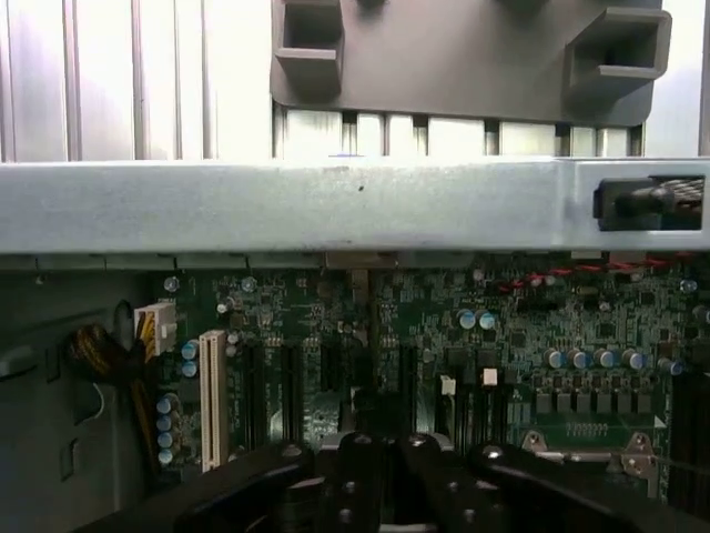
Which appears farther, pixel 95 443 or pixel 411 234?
pixel 95 443

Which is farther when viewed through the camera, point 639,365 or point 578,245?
point 639,365

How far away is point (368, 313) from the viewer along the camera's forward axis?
0.753ft

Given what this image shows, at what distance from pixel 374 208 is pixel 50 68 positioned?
0.25m

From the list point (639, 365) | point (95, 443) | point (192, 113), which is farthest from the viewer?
point (192, 113)

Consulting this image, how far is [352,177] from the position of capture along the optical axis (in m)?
0.08

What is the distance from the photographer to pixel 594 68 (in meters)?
0.23

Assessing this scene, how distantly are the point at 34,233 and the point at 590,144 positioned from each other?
0.26m

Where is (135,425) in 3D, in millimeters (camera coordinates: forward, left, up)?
(226, 114, -80)

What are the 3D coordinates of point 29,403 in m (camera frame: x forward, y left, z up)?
(0.157, 0.118, -0.048)

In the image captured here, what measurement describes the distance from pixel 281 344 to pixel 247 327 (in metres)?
0.02

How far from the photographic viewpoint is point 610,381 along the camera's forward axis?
0.23 meters

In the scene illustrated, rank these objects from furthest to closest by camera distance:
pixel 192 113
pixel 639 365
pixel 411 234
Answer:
1. pixel 192 113
2. pixel 639 365
3. pixel 411 234

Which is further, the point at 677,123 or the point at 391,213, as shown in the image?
the point at 677,123

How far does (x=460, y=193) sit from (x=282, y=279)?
0.537 ft

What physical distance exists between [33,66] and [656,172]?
29.2 centimetres

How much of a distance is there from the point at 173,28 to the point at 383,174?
0.23 metres

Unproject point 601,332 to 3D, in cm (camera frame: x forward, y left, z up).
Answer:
(22.6, -12.9, -3.1)

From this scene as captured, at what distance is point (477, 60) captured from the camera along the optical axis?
23.4 cm

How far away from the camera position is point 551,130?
0.786 ft

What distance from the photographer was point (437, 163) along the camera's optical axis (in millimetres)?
77

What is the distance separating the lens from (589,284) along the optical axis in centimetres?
22.5

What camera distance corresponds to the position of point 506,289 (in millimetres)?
221
